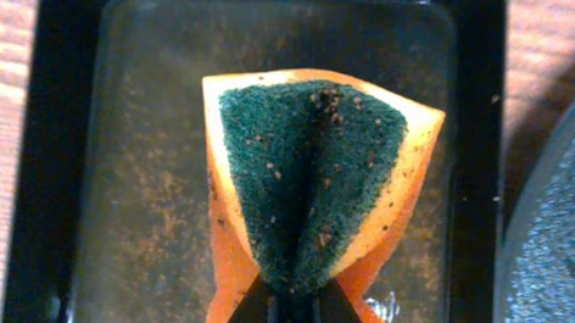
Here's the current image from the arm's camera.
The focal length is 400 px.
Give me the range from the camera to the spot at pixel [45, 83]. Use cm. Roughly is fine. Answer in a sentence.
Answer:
The spot at pixel [45, 83] is at a depth of 16 cm.
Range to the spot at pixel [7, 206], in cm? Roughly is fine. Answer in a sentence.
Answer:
Relative to the camera, the spot at pixel [7, 206] sits at a depth of 20 cm.
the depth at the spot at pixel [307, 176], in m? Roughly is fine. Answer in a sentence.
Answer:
Relative to the camera, the spot at pixel [307, 176] sits at a depth of 0.09 m.
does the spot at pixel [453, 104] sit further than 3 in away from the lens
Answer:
yes
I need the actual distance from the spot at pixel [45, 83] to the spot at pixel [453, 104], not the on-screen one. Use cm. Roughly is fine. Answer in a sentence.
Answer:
The real-world distance between the spot at pixel [45, 83] and the spot at pixel [453, 104] is approximately 18 cm.
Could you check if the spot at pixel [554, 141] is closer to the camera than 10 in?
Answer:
yes
